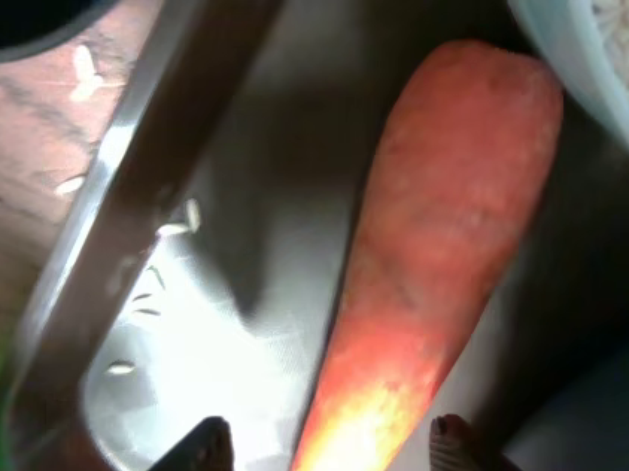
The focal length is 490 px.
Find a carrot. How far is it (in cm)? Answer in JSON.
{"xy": [471, 131], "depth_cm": 7.5}
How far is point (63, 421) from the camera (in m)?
0.119
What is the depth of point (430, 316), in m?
0.088
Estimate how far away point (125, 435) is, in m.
0.126
